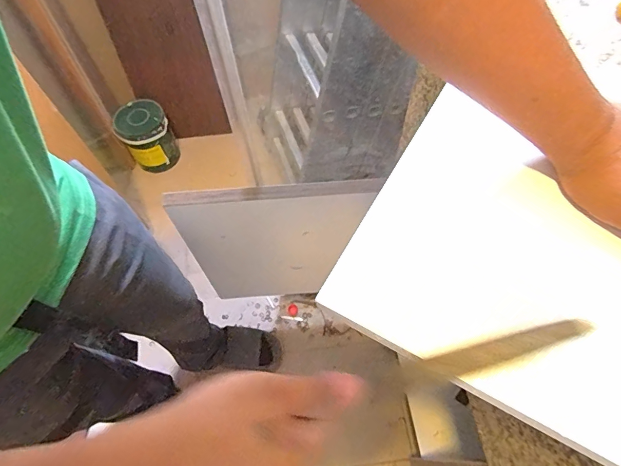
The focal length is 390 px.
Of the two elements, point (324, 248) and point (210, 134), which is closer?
point (324, 248)

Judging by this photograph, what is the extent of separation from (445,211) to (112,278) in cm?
43.6

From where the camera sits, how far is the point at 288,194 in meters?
0.68

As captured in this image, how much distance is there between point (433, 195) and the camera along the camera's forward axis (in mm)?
360

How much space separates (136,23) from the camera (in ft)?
4.15

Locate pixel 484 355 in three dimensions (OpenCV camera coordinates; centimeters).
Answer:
(10.6, 7.5, 23.9)

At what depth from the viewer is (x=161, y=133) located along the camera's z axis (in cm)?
135.3

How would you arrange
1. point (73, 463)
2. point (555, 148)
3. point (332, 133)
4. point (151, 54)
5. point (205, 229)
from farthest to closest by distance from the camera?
1. point (151, 54)
2. point (332, 133)
3. point (205, 229)
4. point (555, 148)
5. point (73, 463)

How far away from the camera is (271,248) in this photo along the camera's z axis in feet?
2.74

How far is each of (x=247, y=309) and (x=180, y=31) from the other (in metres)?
0.92

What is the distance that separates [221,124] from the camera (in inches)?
58.50

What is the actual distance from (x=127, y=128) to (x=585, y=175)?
1394 millimetres

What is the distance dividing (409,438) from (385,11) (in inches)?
40.67

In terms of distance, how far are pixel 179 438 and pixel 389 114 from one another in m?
0.94

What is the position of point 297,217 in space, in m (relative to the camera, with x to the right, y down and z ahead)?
(-0.024, -0.029, 0.739)

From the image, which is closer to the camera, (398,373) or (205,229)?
(205,229)

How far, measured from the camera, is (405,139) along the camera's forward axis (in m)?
0.60

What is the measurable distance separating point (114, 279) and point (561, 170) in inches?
20.67

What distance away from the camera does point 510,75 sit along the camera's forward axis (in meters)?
0.25

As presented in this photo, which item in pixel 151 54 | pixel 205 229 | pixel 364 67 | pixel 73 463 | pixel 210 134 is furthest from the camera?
pixel 210 134

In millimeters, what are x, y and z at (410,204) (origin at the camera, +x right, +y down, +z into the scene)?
(95, -28, 372)

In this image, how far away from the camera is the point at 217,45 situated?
18.60 inches

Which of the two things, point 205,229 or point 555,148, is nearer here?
point 555,148
